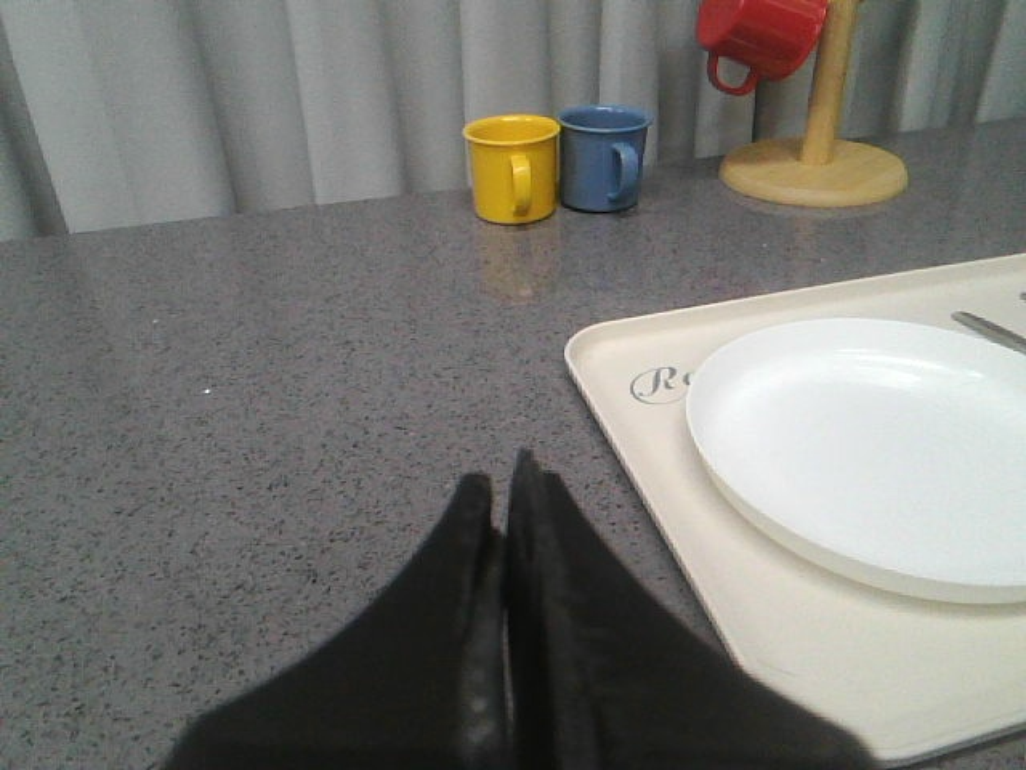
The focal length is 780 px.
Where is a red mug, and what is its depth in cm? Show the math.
Position in the image: (771, 36)
Opposite edges: (702, 47), (813, 47)
Span in the image = 813 - 702 = 111 px
True span: about 7.9 cm
Distance = focal length * true span / span in the image = 780 * 7.9 / 111 = 55.5 cm
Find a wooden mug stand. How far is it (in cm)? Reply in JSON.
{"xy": [818, 169], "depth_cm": 66.0}
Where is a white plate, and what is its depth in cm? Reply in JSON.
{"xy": [863, 440], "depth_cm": 36.3}
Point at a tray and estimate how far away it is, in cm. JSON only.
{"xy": [920, 674], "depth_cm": 26.0}
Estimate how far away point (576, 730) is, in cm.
6.5
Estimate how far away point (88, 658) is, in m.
0.28
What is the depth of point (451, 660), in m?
0.07
